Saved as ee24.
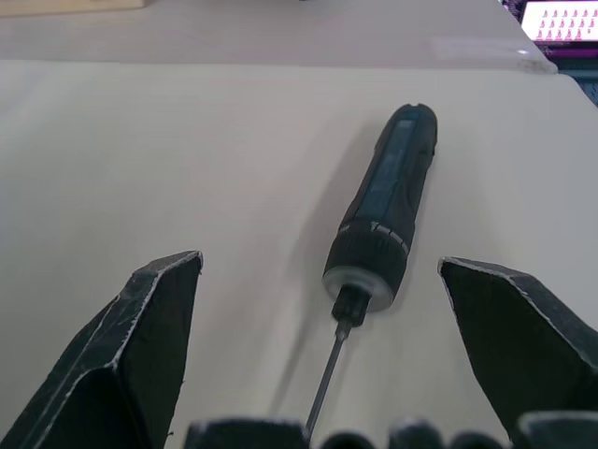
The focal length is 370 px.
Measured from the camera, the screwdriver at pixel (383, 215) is one hundred eighty-five millimetres away.
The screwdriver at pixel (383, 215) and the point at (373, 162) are fifty-one millimetres apart.
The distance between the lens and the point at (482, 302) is eighty-three millimetres.
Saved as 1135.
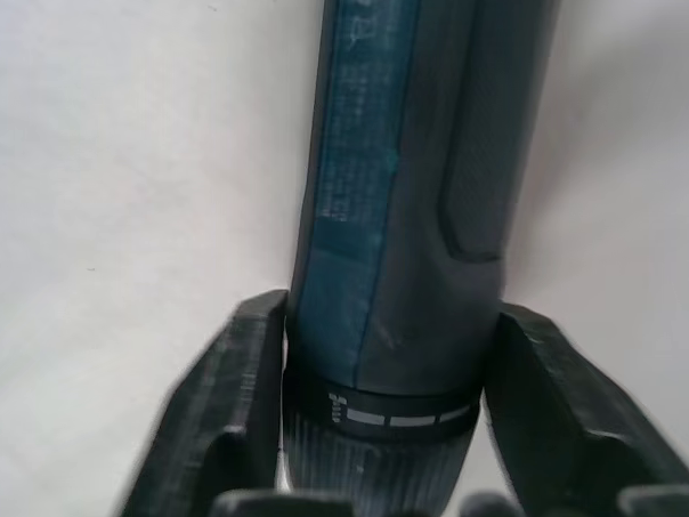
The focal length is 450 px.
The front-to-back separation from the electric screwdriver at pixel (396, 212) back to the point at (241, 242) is thirty-eight millimetres.
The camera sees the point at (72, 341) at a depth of one hundred eighteen millimetres.
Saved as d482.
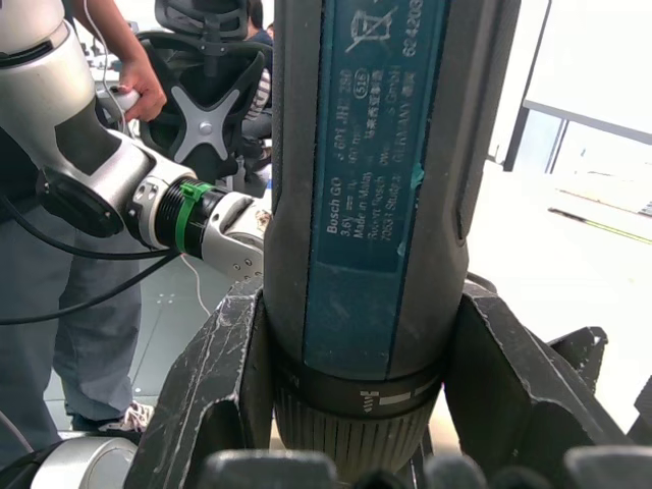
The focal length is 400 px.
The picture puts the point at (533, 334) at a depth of sixty-seven millimetres.
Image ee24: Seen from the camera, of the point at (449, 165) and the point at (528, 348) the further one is the point at (449, 165).
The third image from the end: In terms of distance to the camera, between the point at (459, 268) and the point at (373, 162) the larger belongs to the point at (373, 162).
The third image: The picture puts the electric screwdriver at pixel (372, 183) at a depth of fifty-nine millimetres.
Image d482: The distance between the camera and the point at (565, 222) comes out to five hundred fifty-one millimetres.
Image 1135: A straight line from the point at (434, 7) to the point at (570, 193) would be fifty-one millimetres long.
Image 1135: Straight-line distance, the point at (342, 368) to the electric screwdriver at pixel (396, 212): twenty-seven millimetres.
